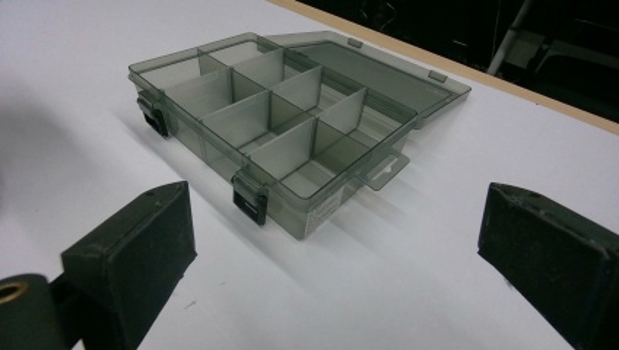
Measured from the camera, pixel (x=59, y=200) is 20.3 cm away.
Measured from the camera, pixel (x=28, y=172) is 21.7 cm away.
Measured from the camera, pixel (x=238, y=245) is 19.1 cm away.
Measured from the camera, pixel (x=193, y=25) is 42.5 cm away.
Measured from the camera, pixel (x=298, y=295) is 17.2 cm away.
